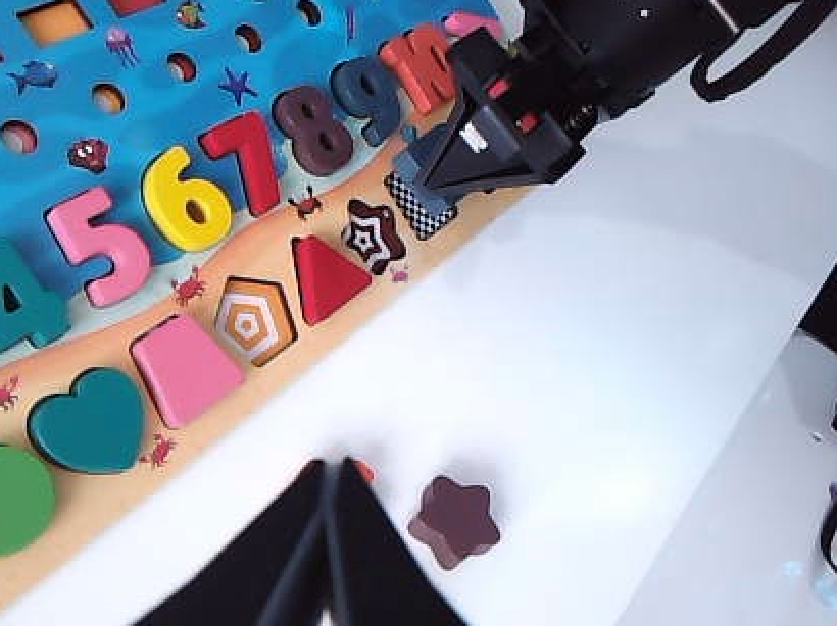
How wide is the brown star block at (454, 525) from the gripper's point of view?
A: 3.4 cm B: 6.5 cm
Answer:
A
